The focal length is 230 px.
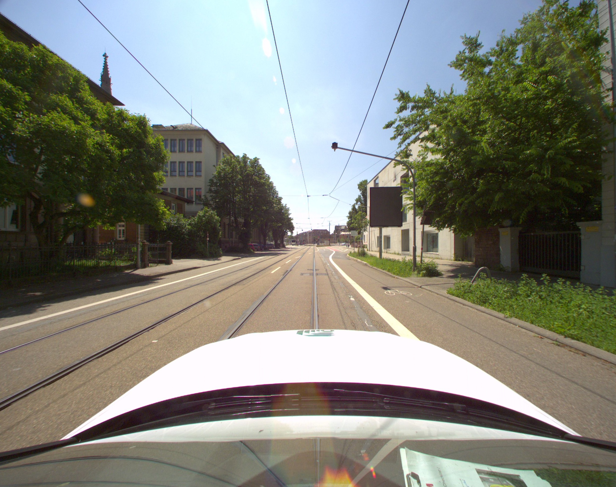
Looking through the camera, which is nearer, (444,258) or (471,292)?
(471,292)

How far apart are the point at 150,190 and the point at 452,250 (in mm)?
21182

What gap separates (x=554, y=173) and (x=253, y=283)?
10661 mm

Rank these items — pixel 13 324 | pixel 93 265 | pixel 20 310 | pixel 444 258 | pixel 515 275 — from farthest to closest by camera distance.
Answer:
pixel 444 258 > pixel 93 265 > pixel 515 275 > pixel 20 310 > pixel 13 324

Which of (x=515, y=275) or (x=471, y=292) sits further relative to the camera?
(x=515, y=275)

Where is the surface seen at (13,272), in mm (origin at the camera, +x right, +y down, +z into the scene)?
(-13102, 1326, 10118)

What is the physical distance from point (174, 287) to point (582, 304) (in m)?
11.2

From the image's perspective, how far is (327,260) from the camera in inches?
828

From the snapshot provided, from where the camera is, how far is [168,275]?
12.8 m

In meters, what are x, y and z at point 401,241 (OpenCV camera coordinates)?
(11.03, -0.06, 28.39)

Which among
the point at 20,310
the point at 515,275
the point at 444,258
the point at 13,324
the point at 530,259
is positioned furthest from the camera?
the point at 444,258

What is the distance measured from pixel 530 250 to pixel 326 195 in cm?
1348

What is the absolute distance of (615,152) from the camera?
665 cm

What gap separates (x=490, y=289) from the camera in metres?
6.53

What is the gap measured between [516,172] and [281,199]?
4846 cm

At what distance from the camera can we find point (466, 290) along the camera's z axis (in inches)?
259

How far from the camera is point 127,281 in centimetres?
1032

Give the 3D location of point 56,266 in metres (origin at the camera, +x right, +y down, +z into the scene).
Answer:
(-12.98, 1.20, 11.70)

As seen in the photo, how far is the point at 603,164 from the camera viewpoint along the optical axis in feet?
23.4

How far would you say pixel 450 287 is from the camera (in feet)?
23.5

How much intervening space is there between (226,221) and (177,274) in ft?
109

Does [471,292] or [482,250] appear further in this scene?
[482,250]

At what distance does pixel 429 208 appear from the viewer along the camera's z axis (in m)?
13.0
